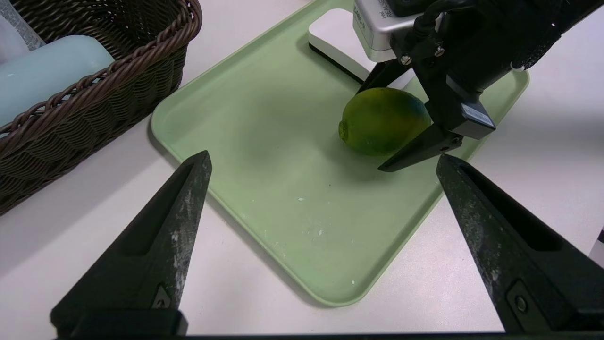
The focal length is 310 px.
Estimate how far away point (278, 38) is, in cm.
37.0
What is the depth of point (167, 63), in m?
0.253
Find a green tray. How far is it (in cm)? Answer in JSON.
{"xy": [332, 214], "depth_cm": 28.6}
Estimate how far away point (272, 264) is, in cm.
26.6
